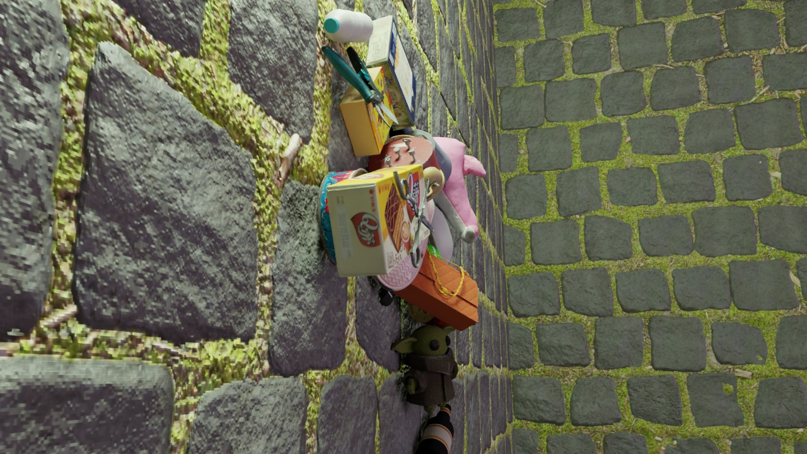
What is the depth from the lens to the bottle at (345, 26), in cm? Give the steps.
Opposite edges: (323, 26), (373, 26)
True size across the line of sight ≈ 7.1 cm
Size in the image = 373 − 323 = 50 px
Focal length ≈ 580 px
Distance from the camera = focal length × true size ÷ size in the image = 580 × 7.1 ÷ 50 = 82.4 cm
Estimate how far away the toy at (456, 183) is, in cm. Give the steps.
Opposite edges: (461, 141), (463, 240)
True size across the line of sight ≈ 20.7 cm
Size in the image = √((463 − 461)² + (240 − 141)²) = 99 px
Distance from the camera = focal length × true size ÷ size in the image = 580 × 20.7 ÷ 99 = 121.3 cm
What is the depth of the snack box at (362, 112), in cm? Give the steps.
Opposite edges: (350, 85), (370, 156)
True size across the line of sight ≈ 11.4 cm
Size in the image = √((370 − 350)² + (156 − 85)²) = 74 px
Distance from the camera = focal length × true size ÷ size in the image = 580 × 11.4 ÷ 74 = 89.4 cm
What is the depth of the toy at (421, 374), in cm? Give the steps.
Opposite edges: (428, 324), (428, 412)
True size across the line of sight ≈ 16.1 cm
Size in the image = 412 − 324 = 88 px
Distance from the camera = focal length × true size ÷ size in the image = 580 × 16.1 ÷ 88 = 106.1 cm
